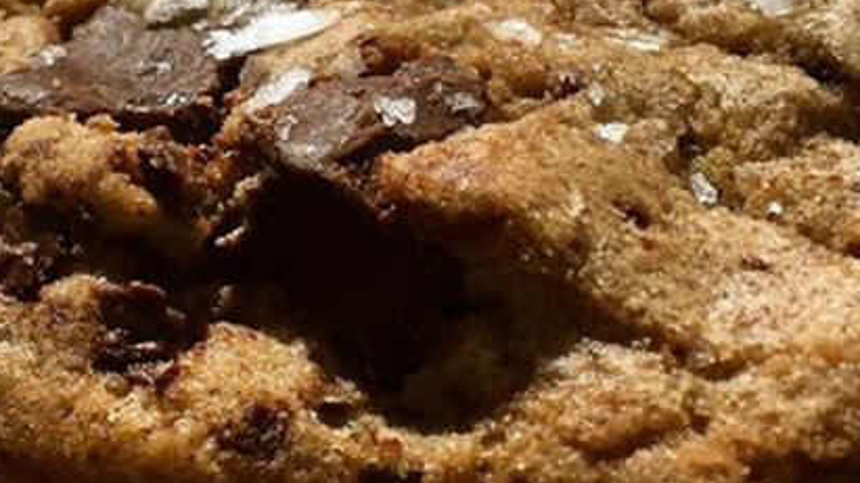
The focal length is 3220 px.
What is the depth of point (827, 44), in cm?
19.7
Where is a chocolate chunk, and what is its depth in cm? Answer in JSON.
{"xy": [105, 80], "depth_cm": 19.9}
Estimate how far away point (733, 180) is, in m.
0.191
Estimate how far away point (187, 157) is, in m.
0.192
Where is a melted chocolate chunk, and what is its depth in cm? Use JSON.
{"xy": [342, 222], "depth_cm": 18.7}
